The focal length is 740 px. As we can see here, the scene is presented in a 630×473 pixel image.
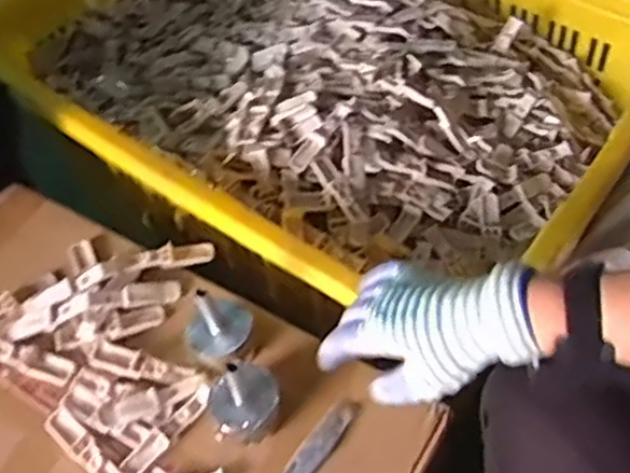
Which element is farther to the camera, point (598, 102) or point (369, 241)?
point (598, 102)

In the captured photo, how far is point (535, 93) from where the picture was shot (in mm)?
948

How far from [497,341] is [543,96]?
553mm

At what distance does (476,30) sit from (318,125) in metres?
0.307

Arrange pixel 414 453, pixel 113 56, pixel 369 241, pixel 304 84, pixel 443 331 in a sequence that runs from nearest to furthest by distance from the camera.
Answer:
pixel 443 331 → pixel 414 453 → pixel 369 241 → pixel 304 84 → pixel 113 56

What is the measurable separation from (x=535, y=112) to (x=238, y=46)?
0.414m

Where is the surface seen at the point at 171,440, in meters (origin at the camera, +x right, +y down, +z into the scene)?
(-0.127, 0.182, 0.694)

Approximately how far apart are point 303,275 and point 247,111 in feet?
0.860

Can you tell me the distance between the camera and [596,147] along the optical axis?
95.9 cm

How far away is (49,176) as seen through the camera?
1218mm

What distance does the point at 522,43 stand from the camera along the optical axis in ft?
3.366

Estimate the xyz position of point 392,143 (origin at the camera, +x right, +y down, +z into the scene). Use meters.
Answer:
(0.092, -0.110, 0.872)

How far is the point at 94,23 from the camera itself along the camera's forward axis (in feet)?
3.619

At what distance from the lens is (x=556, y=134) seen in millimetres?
922

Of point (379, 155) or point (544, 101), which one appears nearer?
point (379, 155)

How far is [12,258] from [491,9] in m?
0.722

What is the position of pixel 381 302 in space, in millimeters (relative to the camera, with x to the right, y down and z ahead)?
(49, 47, 543)

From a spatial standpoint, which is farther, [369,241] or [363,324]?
[369,241]

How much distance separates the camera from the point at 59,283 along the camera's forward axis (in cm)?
79.0

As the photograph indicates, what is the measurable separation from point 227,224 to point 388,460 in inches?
11.16

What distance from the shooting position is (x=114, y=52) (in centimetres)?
108.2

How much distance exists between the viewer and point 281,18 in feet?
3.453

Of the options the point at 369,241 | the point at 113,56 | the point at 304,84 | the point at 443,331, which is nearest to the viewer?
the point at 443,331
